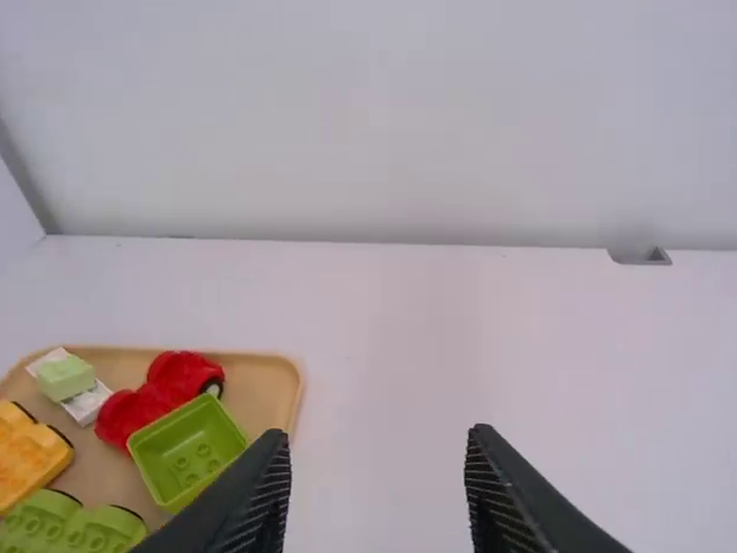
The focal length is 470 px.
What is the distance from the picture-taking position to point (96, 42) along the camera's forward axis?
48.3cm

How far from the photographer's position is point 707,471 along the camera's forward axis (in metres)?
0.33

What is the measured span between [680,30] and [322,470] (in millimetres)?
505

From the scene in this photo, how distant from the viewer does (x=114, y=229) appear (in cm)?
63.5

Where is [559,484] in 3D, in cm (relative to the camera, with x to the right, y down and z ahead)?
(13.7, 14.9, 32.4)

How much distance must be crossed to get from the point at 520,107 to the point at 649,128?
142mm

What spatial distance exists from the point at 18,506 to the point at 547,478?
1.175 feet

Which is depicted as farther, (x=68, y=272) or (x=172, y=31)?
(x=68, y=272)

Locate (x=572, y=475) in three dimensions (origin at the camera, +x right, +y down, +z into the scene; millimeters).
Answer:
(148, 144, 329)

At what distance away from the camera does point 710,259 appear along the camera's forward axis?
519mm

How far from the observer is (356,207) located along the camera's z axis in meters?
0.58

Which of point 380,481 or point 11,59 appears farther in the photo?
point 11,59

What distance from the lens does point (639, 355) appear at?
0.41 meters

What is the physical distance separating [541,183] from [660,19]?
0.19 metres

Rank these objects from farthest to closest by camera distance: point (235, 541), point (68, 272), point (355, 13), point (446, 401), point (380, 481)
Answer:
point (68, 272), point (355, 13), point (446, 401), point (380, 481), point (235, 541)

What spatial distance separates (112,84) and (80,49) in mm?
41

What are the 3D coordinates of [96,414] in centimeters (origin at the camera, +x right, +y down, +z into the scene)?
(-22.4, 11.4, 38.3)

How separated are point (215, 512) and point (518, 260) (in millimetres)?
511

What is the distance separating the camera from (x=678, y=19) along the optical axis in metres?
0.42

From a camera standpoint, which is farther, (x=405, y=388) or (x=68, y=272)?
(x=68, y=272)

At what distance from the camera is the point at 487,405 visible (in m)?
0.38

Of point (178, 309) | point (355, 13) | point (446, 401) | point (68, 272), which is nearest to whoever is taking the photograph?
point (446, 401)

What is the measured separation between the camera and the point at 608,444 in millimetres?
346
